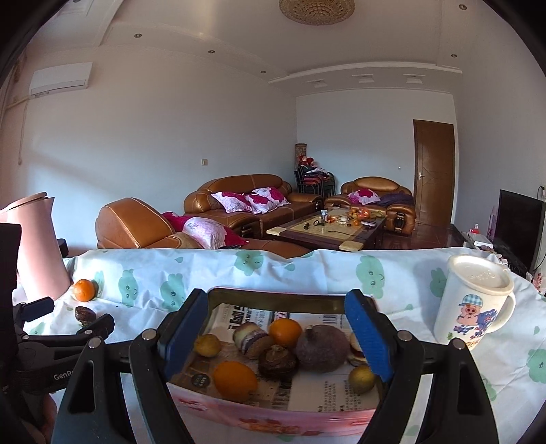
(1) Which one is farther, camera-wise: the point at (x=250, y=326) or the point at (x=193, y=318)?
Solution: The point at (x=250, y=326).
(2) From where this photo was taken, how far away is the point at (x=294, y=374) (feet)?
Solution: 0.6 ft.
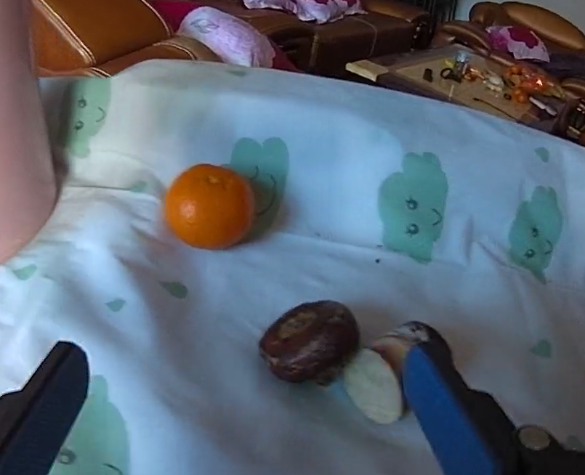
(3) Which one is farther, camera-wise: the point at (x=59, y=109) or the point at (x=294, y=356)?
Solution: The point at (x=59, y=109).
(4) From where this photo was taken, how far away is the point at (x=549, y=22) (feet)?
Solution: 10.0 ft.
